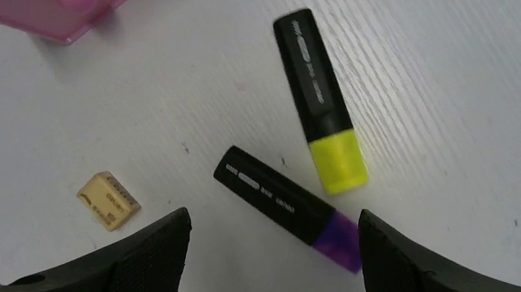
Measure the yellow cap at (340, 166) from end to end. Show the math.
Physical span ≈ 3.3 cm
Edge pixels: (330, 135), (348, 189)
Span in pixels = √((348 - 330)² + (189 - 135)²) = 57 px
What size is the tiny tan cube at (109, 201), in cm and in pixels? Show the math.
Physical span ≈ 3.3 cm
Edge pixels: (90, 180), (126, 220)
Span in pixels = √((126 - 90)² + (220 - 180)²) = 54 px
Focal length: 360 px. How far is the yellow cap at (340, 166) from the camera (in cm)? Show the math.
Depth = focal length × physical span / span in pixels = 360 × 3.3 / 57 = 20.8 cm
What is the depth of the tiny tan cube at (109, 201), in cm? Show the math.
Depth = focal length × physical span / span in pixels = 360 × 3.3 / 54 = 22.0 cm
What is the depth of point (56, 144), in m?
0.234
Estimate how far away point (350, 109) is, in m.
0.213
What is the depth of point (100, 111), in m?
0.228
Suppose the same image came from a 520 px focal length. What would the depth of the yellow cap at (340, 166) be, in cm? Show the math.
Depth = focal length × physical span / span in pixels = 520 × 3.3 / 57 = 30.1 cm
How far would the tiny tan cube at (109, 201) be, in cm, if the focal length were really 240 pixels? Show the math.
Depth = focal length × physical span / span in pixels = 240 × 3.3 / 54 = 14.7 cm
